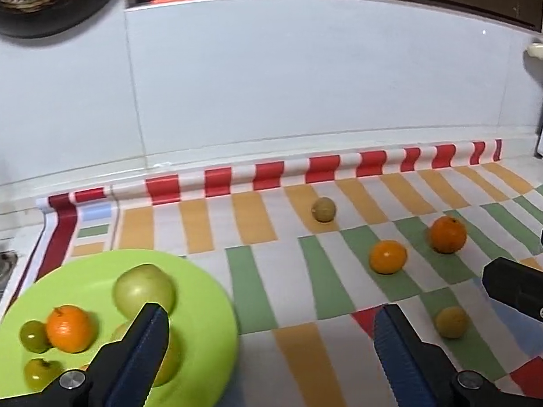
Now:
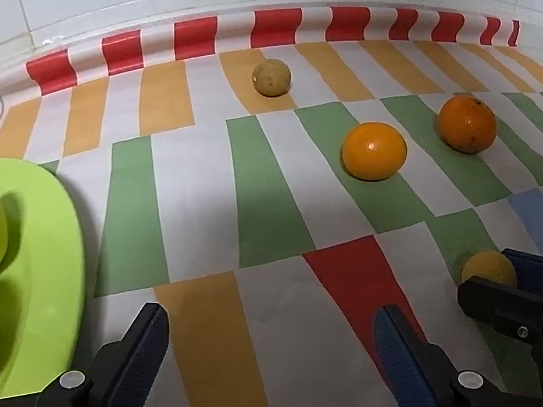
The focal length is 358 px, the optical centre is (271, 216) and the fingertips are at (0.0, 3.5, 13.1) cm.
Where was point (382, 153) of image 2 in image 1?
[392, 258]
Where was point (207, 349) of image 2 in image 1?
[304, 359]
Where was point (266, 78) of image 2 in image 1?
[322, 211]
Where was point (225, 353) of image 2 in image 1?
[314, 361]
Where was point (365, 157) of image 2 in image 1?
[382, 260]
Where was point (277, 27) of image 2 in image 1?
[323, 169]
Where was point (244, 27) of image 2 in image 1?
[301, 169]
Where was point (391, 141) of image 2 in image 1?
[397, 251]
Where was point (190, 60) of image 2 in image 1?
[264, 191]
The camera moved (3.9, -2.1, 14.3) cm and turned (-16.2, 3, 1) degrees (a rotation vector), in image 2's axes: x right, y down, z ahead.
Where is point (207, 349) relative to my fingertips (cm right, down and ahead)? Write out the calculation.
Match in image 1: (304, 359)
Lens distortion: too large to triangulate
Depth ~ 13.6 cm
Right of the camera ~ -2.5 cm
Down from the camera ~ 5.3 cm
From the fingertips = (right, down, depth) - fingertips = (-2.5, 5.3, 13.6) - (0.0, 3.5, 13.1) = (-2.5, 1.8, 0.5) cm
Would closing now pinch that exact spot? no
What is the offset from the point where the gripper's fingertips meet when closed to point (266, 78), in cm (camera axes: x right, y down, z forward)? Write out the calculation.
Match in image 1: (322, 211)
Lens distortion: small
With the camera's turn undone = (322, 211) rotated by (16.2, -3, -1) degrees = (304, 106)
Shift in x = 304 - 266 = 38 px
Pixels from centre = 304 - 271 = 33 px
Depth = (focal length * move right - pixels from centre * move ahead) / shift = (358 * 3.9 - 33 * 14.3) / 38 = (1396.2 - 471.9) / 38 = 924.3 / 38 = 24.3 cm
Right of the camera ~ -0.3 cm
Down from the camera ~ -10.0 cm
From the fingertips = (right, down, depth) - fingertips = (-0.3, -10.0, 24.3) - (0.0, 3.5, 13.1) = (-0.3, -13.5, 11.2) cm
Would closing now pinch that exact spot? no
